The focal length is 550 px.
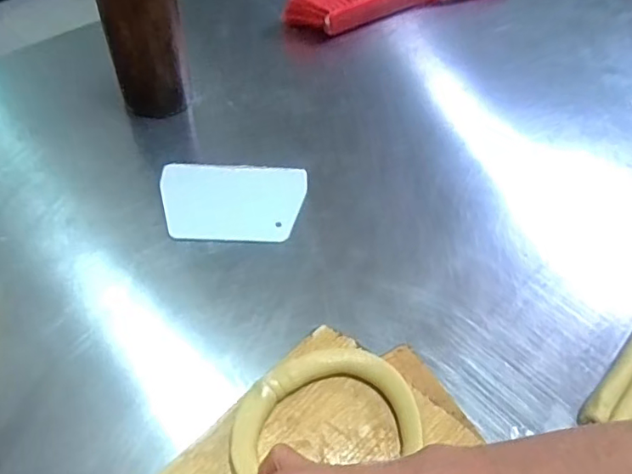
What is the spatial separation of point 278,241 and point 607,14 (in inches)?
28.62

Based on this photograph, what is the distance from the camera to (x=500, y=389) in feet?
1.535

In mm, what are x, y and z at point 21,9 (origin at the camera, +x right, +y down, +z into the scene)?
(-1158, -897, 2234)

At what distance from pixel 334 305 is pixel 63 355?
0.232 metres

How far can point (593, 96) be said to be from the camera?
73.9 cm

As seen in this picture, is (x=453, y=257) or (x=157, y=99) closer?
(x=453, y=257)

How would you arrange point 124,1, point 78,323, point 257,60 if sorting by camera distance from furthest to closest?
point 257,60 → point 124,1 → point 78,323

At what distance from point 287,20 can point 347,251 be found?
40.2 centimetres

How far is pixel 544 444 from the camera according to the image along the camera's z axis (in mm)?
292

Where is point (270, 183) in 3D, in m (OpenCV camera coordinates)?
(-0.049, -0.057, 0.595)

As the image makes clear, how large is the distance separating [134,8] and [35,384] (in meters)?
0.360

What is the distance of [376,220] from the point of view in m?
0.578

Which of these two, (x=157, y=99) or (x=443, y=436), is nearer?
(x=443, y=436)

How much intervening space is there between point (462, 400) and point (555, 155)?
0.396 m

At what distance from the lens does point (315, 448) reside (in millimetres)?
422

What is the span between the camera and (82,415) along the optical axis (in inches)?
17.28

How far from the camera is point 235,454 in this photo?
40.6 cm

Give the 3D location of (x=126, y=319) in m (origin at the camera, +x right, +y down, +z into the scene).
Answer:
(-0.166, 0.073, 0.491)

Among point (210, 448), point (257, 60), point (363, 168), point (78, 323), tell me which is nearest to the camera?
point (210, 448)

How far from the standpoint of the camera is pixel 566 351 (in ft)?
1.625

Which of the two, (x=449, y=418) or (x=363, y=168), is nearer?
(x=449, y=418)

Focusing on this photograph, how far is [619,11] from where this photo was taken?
895 mm

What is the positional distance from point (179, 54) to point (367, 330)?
0.372 metres
